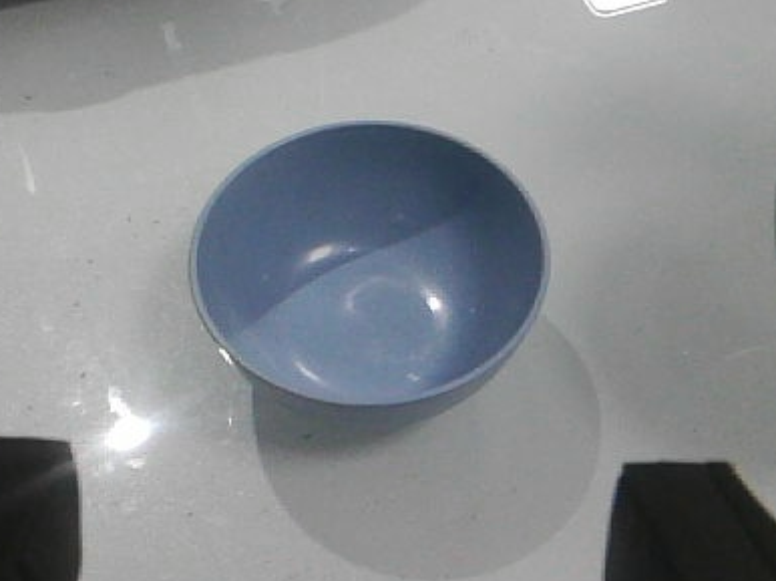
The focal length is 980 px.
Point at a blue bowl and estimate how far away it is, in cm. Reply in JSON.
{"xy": [370, 256], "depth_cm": 42.5}
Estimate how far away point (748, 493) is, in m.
0.099
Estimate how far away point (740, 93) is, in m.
0.488
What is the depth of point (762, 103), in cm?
48.3
